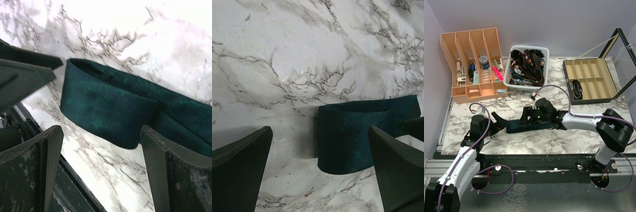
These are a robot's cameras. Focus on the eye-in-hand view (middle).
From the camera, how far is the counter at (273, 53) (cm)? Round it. Roughly 16 centimeters from the viewpoint.
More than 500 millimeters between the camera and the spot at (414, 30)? no
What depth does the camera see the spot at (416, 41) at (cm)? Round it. I'd say 34 centimeters.
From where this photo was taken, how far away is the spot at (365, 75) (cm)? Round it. Roughly 25 centimeters.
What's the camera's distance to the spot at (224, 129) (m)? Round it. Approximately 0.14 meters.
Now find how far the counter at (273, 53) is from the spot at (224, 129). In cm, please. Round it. Best guess: 8 centimeters.
